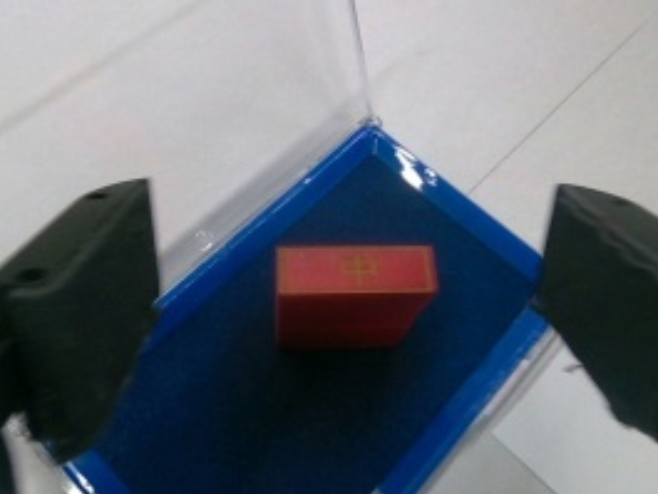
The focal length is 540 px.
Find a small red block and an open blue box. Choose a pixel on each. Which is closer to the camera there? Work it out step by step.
Small red block: at (356, 294), depth: about 10.9 cm
Open blue box: at (197, 462), depth: about 13.1 cm
Comparison: 10.9 < 13.1
Closer to the camera: small red block
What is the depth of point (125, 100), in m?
0.194
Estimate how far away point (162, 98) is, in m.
0.195
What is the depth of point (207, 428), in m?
0.135
